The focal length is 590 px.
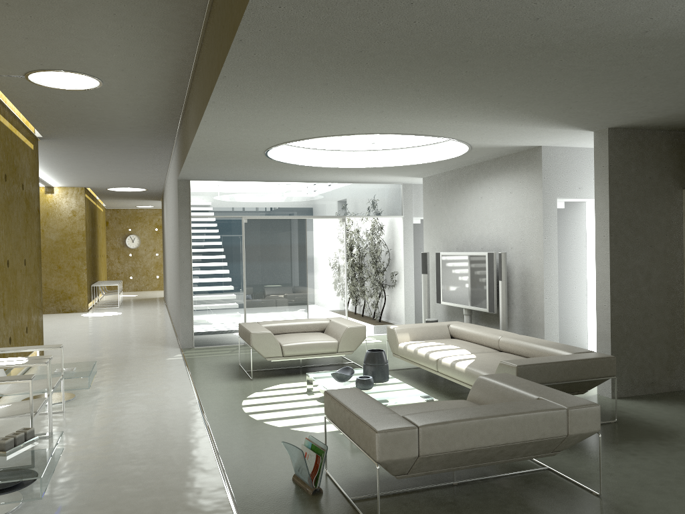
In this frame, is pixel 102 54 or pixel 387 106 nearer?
pixel 387 106

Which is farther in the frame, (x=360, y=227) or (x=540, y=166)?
(x=360, y=227)

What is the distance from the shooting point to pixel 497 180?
25.5 feet

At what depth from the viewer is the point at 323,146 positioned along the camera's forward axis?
821cm

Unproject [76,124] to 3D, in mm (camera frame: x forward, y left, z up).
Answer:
(8012, 3591, 1793)

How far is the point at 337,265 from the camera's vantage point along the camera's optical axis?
10257 millimetres

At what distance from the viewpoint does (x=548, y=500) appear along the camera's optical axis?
3.61 metres

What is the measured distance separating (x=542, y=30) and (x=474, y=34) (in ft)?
1.18

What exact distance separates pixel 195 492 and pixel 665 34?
3.91 meters

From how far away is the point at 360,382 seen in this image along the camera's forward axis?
221 inches

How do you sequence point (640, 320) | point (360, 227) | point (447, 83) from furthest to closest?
point (360, 227) → point (640, 320) → point (447, 83)

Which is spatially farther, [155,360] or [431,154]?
[155,360]

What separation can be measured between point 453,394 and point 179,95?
14.5 feet

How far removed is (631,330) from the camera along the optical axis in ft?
19.7

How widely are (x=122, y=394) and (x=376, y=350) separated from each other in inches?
112

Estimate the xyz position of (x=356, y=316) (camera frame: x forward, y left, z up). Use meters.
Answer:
(12.41, -0.30, -1.25)

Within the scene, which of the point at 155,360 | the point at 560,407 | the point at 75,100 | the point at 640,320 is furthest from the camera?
the point at 155,360

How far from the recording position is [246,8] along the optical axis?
2812 millimetres

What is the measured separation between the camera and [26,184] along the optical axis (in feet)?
26.5

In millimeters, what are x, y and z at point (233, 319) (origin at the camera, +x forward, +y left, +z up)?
(9744, 1796, -1027)

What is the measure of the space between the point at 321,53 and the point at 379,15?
0.63m

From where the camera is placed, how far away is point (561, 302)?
23.6 ft

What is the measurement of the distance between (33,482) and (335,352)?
4.27 metres
